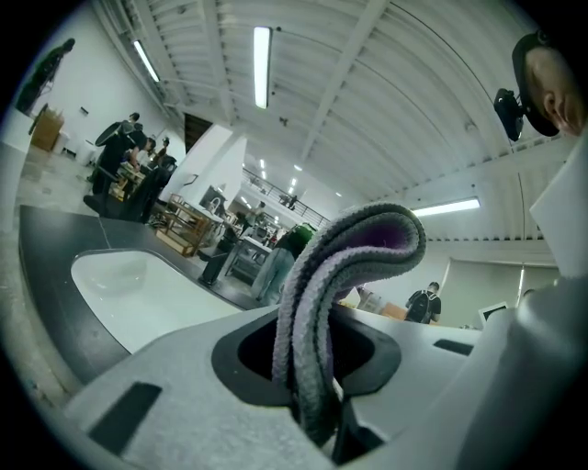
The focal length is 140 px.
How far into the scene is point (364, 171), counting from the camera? Approx. 239.6 cm
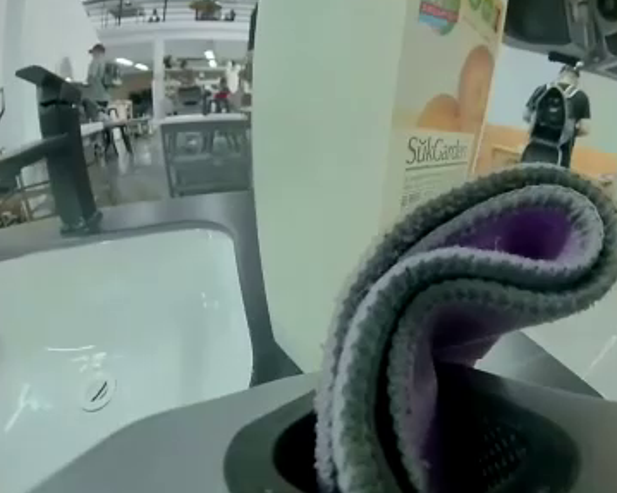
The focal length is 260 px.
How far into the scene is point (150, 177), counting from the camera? Approx. 243.1 cm
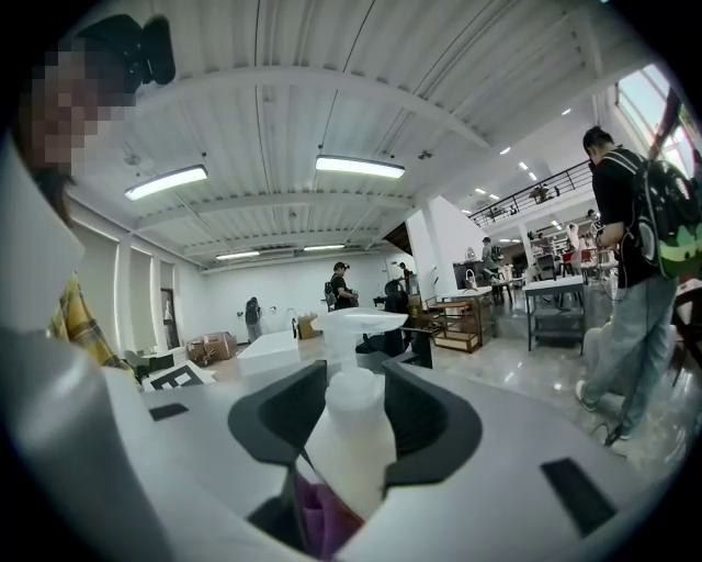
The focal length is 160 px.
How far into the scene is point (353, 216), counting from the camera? Approx. 391.3 cm
